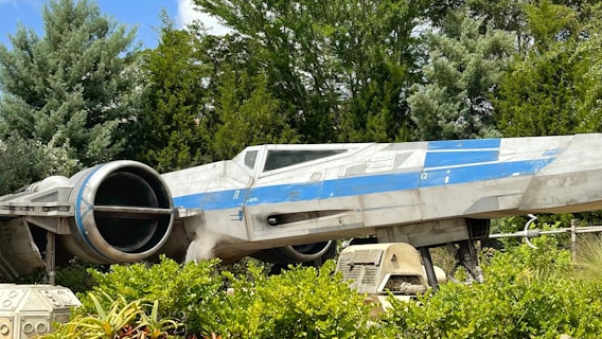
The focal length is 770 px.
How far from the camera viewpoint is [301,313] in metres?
5.21

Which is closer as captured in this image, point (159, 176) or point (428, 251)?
point (428, 251)

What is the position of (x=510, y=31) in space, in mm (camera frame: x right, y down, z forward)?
(8342, -5516, 30923)

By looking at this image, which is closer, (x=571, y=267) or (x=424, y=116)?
(x=571, y=267)

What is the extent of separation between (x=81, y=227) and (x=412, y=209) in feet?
14.2

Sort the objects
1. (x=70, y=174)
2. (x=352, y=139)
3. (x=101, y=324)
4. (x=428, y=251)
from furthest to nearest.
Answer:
(x=352, y=139)
(x=70, y=174)
(x=428, y=251)
(x=101, y=324)

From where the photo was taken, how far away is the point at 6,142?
18.8m

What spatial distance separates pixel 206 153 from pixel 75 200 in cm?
1268

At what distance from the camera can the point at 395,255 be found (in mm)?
10351

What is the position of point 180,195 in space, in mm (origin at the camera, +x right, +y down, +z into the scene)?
(-1824, 393, 11659)

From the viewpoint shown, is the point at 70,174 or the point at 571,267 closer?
the point at 571,267

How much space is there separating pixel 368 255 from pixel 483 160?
92.9 inches

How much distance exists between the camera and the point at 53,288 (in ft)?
19.7

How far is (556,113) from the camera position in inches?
805

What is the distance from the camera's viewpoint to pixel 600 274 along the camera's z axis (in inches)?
408

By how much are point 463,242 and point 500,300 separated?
317 centimetres

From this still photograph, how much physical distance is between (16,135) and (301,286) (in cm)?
1581

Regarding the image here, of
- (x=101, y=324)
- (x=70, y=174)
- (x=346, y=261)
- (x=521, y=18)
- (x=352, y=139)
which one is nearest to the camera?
(x=101, y=324)

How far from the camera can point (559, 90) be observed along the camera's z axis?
20.6 metres

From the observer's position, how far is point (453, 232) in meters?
8.80

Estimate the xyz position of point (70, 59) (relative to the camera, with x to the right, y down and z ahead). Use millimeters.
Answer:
(-6871, -3269, 22898)

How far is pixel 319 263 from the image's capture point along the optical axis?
1439cm

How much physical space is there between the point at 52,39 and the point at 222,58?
629 centimetres
